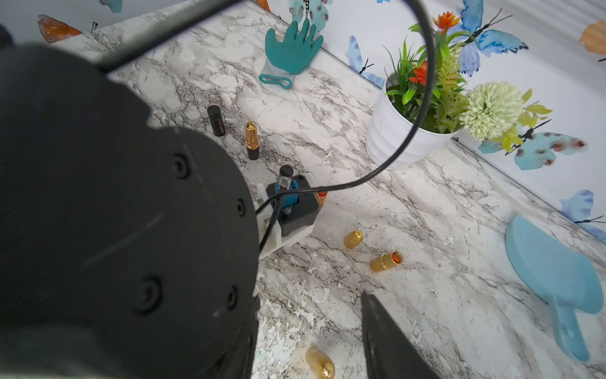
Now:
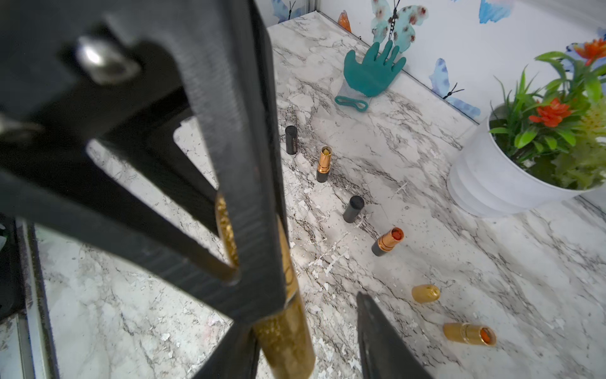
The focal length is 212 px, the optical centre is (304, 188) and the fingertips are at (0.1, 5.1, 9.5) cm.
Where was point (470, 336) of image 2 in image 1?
[387, 262]
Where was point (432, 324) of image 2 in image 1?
[361, 263]
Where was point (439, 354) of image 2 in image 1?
[368, 285]
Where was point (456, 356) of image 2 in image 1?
[382, 283]
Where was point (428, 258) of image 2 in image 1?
[355, 211]
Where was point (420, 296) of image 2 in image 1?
[349, 242]
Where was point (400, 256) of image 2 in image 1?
[331, 213]
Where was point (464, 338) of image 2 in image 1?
[383, 265]
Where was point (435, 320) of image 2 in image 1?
[364, 259]
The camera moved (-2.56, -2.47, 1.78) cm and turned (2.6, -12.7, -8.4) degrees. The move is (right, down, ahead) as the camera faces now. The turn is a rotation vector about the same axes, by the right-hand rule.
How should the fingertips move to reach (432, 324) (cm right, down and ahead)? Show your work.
Match in image 1: (361, 263)
Lens distortion: small, but non-square pixels can throw off triangulation
Depth ≈ 25.9 cm
Right of the camera ≈ 15.7 cm
Down from the camera ≈ 15.5 cm
From the fingertips = (right, down, depth) - fingertips = (15.7, 15.5, 25.9) - (0.1, 5.1, 9.5) = (15.6, 10.4, 16.4) cm
Between the fingers? no
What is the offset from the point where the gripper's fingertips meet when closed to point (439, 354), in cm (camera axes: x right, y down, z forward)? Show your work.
Match in image 1: (368, 285)
Lens distortion: small, but non-square pixels can throw off triangulation
Depth ≈ 24.6 cm
Right of the camera ≈ 15.6 cm
Down from the camera ≈ 18.0 cm
From the fingertips = (right, down, depth) - fingertips = (15.6, 18.0, 24.6) - (0.1, 5.1, 9.5) = (15.5, 12.9, 15.1) cm
Between the fingers? no
